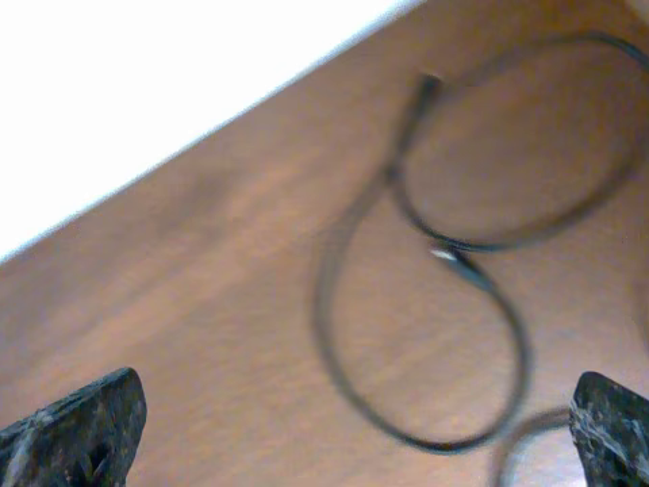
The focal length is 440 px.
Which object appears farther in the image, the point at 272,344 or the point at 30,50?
the point at 272,344

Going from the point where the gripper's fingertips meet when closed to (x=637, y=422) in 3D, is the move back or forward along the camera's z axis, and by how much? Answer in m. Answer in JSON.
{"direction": "back", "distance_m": 0.025}

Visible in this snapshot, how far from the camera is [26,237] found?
0.447 m

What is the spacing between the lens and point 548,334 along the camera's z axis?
13.03 inches

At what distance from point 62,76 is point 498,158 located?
34.2 cm

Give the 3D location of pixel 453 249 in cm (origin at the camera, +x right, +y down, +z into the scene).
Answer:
(10.9, 0.5, 36.3)

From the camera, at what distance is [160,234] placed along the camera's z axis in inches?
16.84

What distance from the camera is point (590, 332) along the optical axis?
12.77 inches

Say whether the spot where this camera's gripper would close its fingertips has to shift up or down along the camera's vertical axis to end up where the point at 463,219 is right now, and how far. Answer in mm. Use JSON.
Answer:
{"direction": "up", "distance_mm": 55}

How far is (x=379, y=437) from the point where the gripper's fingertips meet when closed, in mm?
276

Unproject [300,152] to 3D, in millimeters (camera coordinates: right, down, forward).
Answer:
(-21, -86, 416)

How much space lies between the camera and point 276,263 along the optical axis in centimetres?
39.6

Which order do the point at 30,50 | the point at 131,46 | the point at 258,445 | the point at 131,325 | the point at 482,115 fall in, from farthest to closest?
the point at 131,325 > the point at 482,115 > the point at 258,445 > the point at 131,46 > the point at 30,50

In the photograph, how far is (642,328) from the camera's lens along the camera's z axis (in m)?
0.317

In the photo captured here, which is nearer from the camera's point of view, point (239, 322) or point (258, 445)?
point (258, 445)

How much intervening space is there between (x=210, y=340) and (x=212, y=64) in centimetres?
23.5

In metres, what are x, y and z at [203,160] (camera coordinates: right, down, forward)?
(-0.117, -0.081, 0.437)

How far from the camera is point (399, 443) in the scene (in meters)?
0.337

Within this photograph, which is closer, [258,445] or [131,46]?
[131,46]

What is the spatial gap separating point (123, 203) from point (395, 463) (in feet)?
1.130

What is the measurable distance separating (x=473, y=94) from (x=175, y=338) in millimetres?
349

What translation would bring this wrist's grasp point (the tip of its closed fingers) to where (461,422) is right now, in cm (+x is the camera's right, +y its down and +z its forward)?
(9.9, 10.4, 23.6)

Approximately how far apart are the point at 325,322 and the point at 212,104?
224 millimetres

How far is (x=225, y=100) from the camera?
0.417 meters

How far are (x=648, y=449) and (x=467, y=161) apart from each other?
33.7 cm

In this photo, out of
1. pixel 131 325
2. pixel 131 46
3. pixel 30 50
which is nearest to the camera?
pixel 30 50

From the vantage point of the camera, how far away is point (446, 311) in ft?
1.157
